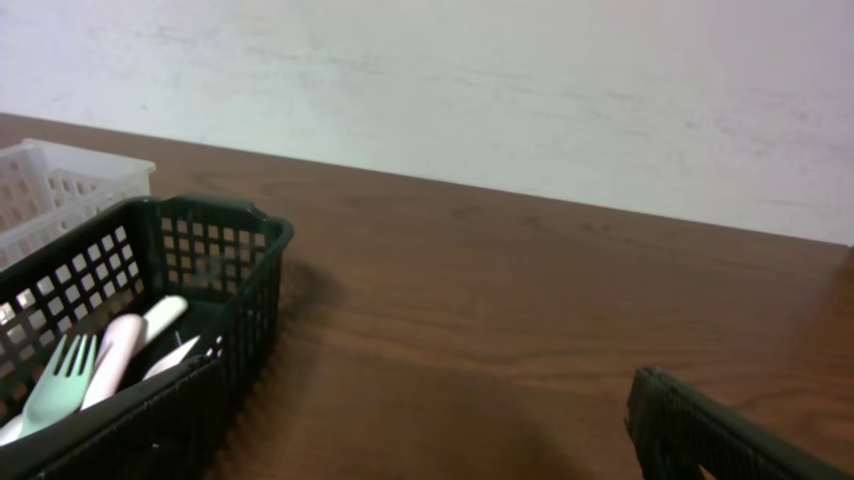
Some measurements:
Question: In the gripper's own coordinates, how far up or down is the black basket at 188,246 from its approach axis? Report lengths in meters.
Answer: The gripper should go 0.07 m down.

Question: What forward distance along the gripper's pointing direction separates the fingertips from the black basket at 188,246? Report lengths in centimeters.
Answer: 22 cm along the approach axis.

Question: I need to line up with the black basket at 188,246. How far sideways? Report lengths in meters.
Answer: Probably 0.18 m left.

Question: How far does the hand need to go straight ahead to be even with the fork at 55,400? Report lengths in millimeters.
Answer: Around 109 mm forward.

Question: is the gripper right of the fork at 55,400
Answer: yes

